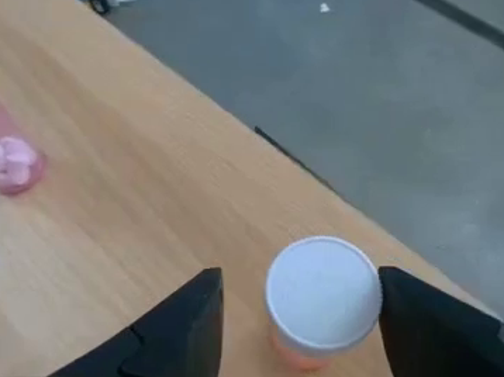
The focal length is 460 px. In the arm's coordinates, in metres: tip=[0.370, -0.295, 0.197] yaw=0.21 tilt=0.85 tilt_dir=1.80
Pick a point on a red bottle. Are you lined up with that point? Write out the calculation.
Red bottle: at (321, 300)
Spot straight below the gripper: (307, 283)
Gap right in the picture: about 0.002 m
Gap up in the picture: about -0.006 m
Picture right, in the arm's axes = (cos(yaw), sin(yaw)) = (cos(0.21), sin(0.21)) = (0.978, 0.208)
Picture up, in the arm's axes = (-sin(yaw), cos(yaw)) = (-0.208, 0.978)
Move = gap right * picture right + gap up * picture up = 0.002 * (0.978, 0.208) + (-0.006) * (-0.208, 0.978) = (0.003, -0.005) m
Goal = tip + move = (0.370, -0.295) + (0.003, -0.005) = (0.373, -0.300) m
Length of the move = sqrt(0.003^2 + (-0.005)^2) = 0.006 m
Lined up (within 0.02 m)? 0.006 < 0.02, so yes
